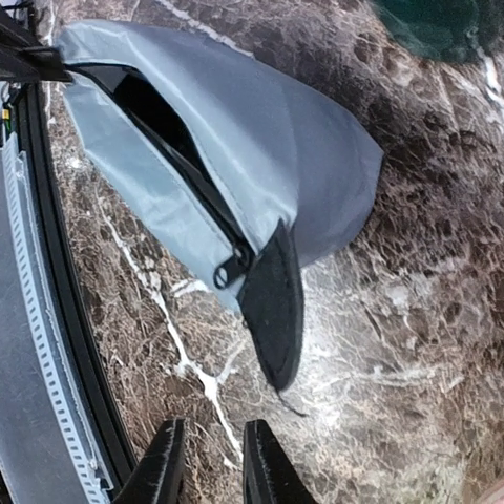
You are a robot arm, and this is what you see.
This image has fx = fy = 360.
The grey pouch: still ahead of the fingertips after they advance 1 cm in the direction they face?
Answer: yep
Teleop check: in the wrist view, should I jog up or down to line up with the grey pouch, and how far in cm?
Answer: up by 6.6
